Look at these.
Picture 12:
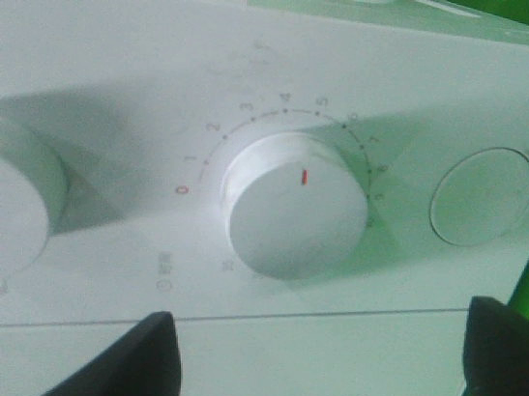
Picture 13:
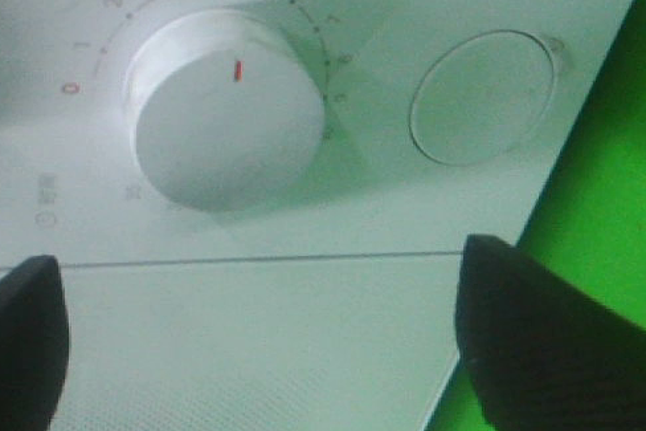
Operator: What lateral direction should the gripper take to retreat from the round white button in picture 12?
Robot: Left.
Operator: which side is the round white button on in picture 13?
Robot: Right.
